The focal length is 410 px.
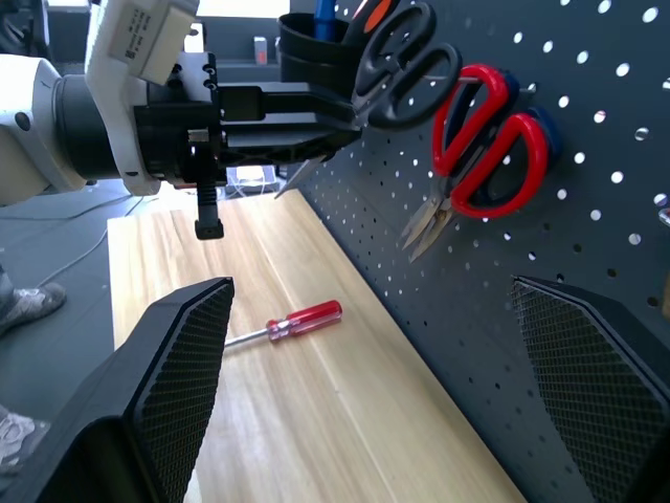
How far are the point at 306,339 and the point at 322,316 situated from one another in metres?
0.031

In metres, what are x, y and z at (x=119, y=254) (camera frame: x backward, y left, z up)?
(-0.527, 0.269, -0.003)

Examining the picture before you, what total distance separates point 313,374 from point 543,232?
0.824 ft

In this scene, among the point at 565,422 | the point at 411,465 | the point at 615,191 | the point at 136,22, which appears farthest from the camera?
the point at 411,465

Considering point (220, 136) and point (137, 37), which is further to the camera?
point (220, 136)

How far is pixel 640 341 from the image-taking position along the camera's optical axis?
68 millimetres

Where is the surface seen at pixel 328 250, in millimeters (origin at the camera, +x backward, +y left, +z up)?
(-557, 2, 1)

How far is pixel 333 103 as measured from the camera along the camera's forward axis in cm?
23.3

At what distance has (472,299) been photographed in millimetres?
338

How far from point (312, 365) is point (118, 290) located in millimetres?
245

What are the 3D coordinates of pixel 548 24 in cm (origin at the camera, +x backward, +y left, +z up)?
(-22.0, -11.7, 12.2)

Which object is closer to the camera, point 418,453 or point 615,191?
point 615,191

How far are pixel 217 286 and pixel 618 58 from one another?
211 millimetres

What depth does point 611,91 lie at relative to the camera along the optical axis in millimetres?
196

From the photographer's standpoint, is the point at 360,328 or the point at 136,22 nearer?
the point at 136,22

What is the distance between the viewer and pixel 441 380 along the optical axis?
412 mm

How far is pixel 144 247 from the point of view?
54.3 centimetres

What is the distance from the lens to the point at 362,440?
1.165 feet

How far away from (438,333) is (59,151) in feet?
1.097

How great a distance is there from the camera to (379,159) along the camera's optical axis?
0.425 meters

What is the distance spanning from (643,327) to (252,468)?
12.99 inches

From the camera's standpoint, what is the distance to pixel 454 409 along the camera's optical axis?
384 millimetres

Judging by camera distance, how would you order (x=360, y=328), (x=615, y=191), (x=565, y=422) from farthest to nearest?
1. (x=360, y=328)
2. (x=615, y=191)
3. (x=565, y=422)
